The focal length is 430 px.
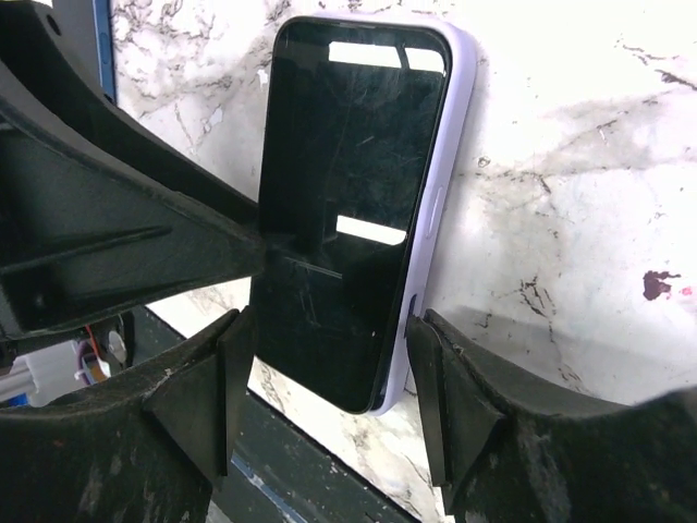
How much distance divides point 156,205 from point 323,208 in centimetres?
5.8

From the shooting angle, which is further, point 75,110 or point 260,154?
point 260,154

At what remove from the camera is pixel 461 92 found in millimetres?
127

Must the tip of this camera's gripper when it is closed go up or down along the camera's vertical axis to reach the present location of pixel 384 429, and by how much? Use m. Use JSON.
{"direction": "down", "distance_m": 0.056}

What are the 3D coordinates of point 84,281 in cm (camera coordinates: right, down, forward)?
(-9.0, 0.6, 14.2)

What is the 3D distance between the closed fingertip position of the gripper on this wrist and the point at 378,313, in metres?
0.018

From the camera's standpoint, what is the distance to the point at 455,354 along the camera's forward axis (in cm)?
9.9

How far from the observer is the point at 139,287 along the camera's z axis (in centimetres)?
14.8

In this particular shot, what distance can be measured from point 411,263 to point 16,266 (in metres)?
0.122

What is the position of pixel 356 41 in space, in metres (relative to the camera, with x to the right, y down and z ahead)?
(0.002, -0.073, 0.139)

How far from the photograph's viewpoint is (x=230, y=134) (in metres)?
0.216

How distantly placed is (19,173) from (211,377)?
87mm

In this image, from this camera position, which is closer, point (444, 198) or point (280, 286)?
point (444, 198)

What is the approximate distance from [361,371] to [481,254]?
65mm

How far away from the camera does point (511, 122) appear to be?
0.130 metres

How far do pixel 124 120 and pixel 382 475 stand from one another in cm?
19.4

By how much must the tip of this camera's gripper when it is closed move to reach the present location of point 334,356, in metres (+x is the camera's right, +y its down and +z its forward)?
(-0.001, 0.018, 0.026)

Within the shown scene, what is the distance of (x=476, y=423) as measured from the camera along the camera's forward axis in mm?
76

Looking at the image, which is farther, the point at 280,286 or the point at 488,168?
the point at 280,286

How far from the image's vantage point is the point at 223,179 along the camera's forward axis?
0.228m

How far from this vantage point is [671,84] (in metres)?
0.104

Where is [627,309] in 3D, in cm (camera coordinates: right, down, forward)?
(7.9, 1.3, 12.1)

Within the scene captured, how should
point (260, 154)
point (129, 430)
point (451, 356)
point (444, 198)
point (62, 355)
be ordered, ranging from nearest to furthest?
point (129, 430) → point (451, 356) → point (444, 198) → point (260, 154) → point (62, 355)

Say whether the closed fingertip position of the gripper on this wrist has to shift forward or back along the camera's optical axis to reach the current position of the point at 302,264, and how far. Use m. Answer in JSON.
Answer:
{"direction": "forward", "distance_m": 0.025}

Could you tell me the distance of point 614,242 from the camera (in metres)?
0.119

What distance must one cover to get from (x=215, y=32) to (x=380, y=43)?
0.368ft

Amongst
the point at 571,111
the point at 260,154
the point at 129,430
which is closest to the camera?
the point at 129,430
